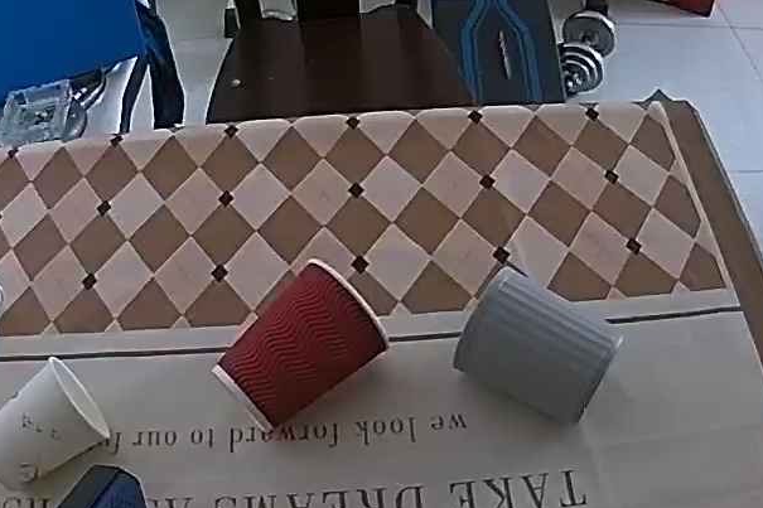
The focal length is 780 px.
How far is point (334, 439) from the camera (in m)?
0.567
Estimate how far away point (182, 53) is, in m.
1.969
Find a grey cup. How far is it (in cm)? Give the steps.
Location: (530, 347)
Endpoints: (472, 312), (601, 381)
Size in pixels = √((601 − 472)² + (381 − 312)²) = 146 px
Physical size ≈ 10.3 cm
Distance = focal length × physical size / size in pixels = 780 × 10.3 / 146 = 55.0 cm
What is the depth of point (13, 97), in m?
1.159
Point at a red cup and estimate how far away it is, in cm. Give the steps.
Location: (313, 335)
Endpoints: (247, 404), (357, 294)
Size in pixels = √((357 − 247)² + (404 − 294)²) = 156 px
Physical size ≈ 11.0 cm
Distance = focal length × physical size / size in pixels = 780 × 11.0 / 156 = 55.0 cm
